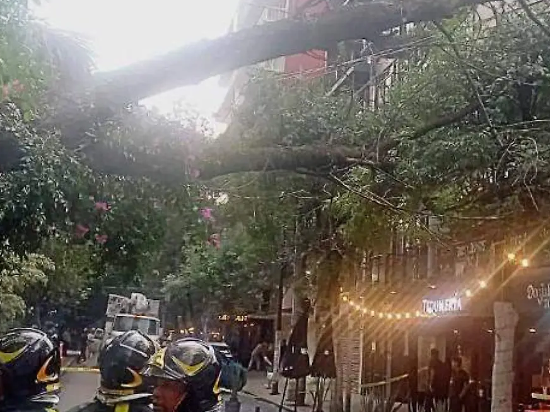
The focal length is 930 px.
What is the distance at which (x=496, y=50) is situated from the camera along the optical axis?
1203 cm

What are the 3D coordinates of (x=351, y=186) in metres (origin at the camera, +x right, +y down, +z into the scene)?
(0.98, -0.25, 11.78)

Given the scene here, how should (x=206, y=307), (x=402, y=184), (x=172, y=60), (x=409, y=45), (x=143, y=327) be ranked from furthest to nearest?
(x=206, y=307) > (x=143, y=327) > (x=402, y=184) > (x=409, y=45) > (x=172, y=60)

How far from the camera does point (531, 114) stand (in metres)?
12.4

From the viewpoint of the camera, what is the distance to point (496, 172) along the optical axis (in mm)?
12158

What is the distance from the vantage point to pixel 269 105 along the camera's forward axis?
17965 mm

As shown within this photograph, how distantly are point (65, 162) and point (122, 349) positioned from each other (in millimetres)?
4761

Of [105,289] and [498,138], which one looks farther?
[105,289]

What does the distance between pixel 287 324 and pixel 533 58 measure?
2838 centimetres

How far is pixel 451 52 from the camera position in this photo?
12141 mm

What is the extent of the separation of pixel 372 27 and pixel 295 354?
15.8 m

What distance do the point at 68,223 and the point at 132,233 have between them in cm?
130

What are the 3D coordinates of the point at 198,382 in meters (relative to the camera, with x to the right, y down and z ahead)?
(-0.33, 0.78, 4.17)

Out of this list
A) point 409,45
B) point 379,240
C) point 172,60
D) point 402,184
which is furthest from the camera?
point 379,240

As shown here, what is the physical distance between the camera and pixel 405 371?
928 inches

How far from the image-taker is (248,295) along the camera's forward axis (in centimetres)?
4055

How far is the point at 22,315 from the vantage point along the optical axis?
30.2 metres

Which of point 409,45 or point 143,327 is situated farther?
point 143,327

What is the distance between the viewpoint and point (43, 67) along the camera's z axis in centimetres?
714

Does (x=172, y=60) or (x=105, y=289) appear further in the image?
(x=105, y=289)

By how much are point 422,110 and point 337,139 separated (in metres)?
1.27

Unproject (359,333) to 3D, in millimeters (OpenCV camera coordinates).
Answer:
(2673, 4006, 29140)

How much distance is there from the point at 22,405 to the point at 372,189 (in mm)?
10243
